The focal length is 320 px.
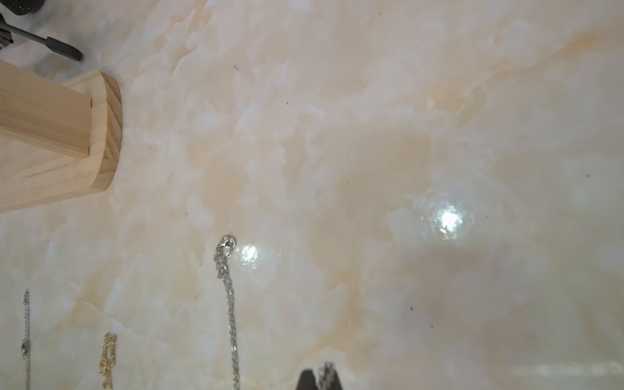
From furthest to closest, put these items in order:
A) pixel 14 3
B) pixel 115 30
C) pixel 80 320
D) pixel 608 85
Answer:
pixel 14 3 → pixel 115 30 → pixel 80 320 → pixel 608 85

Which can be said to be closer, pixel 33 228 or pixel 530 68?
pixel 530 68

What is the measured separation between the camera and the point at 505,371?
130mm

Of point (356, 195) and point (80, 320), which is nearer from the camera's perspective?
point (356, 195)

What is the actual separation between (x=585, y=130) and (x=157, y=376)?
26.2 cm

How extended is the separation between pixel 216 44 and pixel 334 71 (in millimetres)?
91

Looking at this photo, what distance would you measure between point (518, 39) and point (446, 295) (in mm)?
116

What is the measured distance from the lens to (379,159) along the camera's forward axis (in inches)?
6.52

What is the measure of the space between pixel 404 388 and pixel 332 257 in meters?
0.07

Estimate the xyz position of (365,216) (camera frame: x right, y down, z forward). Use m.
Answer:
(0.028, 0.011, 0.164)

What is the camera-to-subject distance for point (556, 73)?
0.460 feet

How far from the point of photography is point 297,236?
0.18 m

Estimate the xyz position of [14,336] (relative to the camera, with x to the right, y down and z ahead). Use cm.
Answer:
(-24.6, 10.9, 26.1)

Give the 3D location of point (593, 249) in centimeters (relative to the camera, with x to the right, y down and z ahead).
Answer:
(11.5, 2.1, 12.5)

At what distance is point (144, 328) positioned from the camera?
0.21 m

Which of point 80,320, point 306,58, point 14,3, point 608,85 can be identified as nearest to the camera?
point 608,85

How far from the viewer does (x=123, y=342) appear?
21.4 centimetres

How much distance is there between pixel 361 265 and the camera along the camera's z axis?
160mm

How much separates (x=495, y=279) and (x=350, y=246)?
68 mm

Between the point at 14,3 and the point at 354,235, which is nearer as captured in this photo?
the point at 354,235

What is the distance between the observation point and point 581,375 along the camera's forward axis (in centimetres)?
12.0

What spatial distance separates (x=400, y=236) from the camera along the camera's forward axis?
155 mm

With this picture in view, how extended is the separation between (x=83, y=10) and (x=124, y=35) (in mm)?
66
